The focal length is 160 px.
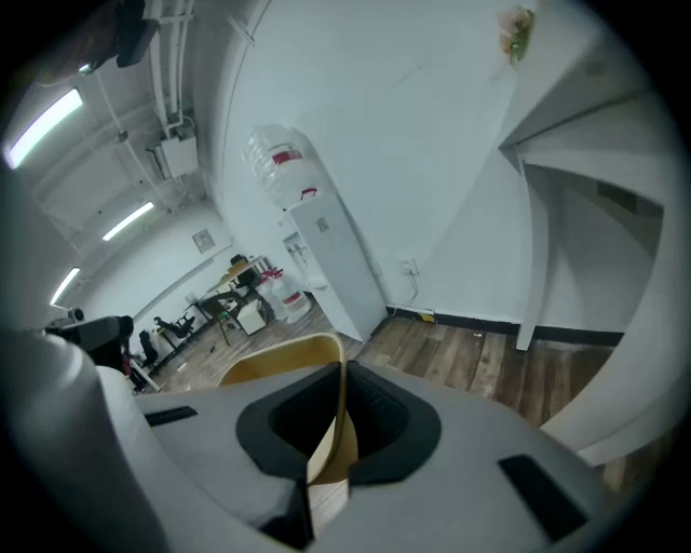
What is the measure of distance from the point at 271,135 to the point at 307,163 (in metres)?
0.233

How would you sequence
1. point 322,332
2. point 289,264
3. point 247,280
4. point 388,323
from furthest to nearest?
point 247,280 > point 289,264 > point 322,332 > point 388,323

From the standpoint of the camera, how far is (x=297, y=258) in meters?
0.909

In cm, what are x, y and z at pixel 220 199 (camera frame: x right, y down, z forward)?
(-254.9, -160.0, 262.6)

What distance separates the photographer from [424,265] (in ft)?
2.269

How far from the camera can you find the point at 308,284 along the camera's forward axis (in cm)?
93.6

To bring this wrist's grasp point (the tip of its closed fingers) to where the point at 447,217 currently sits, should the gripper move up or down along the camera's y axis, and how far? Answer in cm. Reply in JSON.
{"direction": "up", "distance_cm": 27.1}

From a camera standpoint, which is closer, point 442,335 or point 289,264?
point 442,335

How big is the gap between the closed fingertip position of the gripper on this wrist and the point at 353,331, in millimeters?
864

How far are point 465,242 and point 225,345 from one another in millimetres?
2761

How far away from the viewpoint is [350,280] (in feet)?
2.832

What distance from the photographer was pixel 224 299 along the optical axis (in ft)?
5.550

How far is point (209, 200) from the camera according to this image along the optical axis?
3.371 metres

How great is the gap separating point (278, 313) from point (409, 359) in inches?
59.53

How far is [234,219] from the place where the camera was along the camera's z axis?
267.4 centimetres

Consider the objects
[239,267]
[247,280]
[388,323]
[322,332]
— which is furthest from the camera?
[247,280]

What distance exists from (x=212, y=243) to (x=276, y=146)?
431.8 centimetres

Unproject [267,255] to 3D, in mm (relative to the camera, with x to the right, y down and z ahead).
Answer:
(-1220, -346, 2352)

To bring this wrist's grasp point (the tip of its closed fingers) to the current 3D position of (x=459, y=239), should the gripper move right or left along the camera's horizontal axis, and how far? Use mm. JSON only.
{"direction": "right", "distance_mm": 427}

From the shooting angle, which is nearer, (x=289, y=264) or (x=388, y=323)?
(x=388, y=323)

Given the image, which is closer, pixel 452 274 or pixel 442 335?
pixel 452 274

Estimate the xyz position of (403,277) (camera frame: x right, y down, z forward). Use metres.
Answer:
(0.299, -0.004, 0.821)

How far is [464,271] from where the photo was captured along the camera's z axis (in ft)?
1.875

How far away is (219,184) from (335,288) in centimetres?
309.5

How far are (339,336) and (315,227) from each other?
756 mm

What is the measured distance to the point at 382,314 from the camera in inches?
40.88

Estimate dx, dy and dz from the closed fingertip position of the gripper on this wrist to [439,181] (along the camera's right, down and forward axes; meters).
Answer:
(0.325, -0.378, 0.351)
